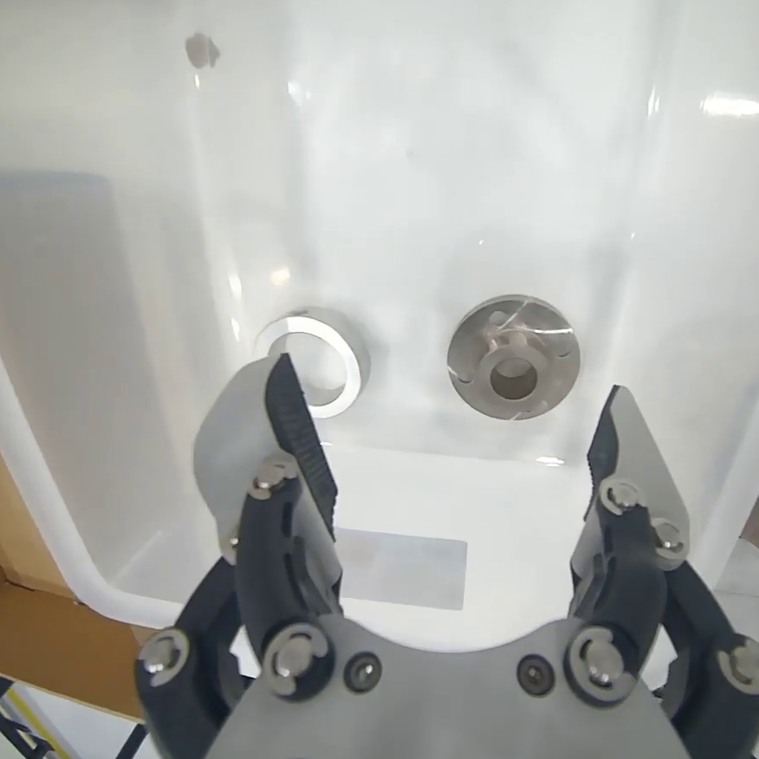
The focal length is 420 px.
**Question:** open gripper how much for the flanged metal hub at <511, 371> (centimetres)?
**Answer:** About 5.5 cm.

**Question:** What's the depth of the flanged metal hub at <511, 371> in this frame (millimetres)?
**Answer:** 182 mm, roughly.

